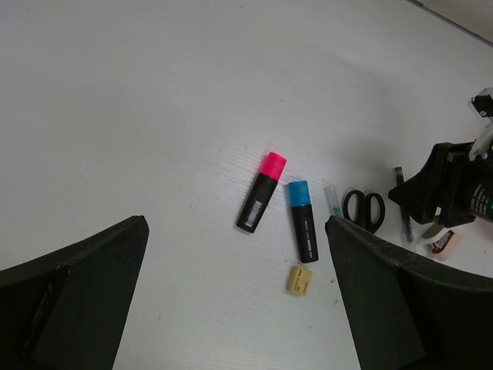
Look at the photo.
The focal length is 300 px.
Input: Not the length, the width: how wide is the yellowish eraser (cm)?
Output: 2.6 cm.
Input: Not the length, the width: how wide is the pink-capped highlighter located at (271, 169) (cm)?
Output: 2.5 cm.
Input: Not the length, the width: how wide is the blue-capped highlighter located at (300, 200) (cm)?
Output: 2.6 cm.
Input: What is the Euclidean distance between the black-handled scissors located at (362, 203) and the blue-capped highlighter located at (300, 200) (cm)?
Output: 9.8 cm.
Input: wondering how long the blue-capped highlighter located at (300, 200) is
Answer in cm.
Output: 10.2 cm.
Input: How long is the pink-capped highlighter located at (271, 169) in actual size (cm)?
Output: 10.4 cm.
